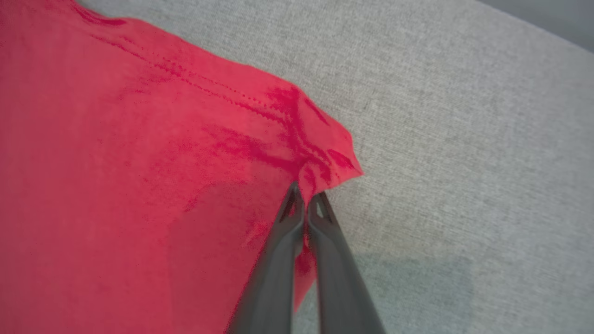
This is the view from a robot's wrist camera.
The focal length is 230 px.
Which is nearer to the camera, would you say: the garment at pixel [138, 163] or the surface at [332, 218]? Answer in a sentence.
Between the garment at pixel [138, 163] and the surface at [332, 218], the one more in the foreground is the surface at [332, 218].
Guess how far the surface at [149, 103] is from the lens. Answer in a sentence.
The z-distance from the camera to the surface at [149, 103] is 11.1 centimetres.
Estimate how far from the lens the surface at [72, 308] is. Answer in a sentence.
The camera is separated from the surface at [72, 308] by 10.6 centimetres.
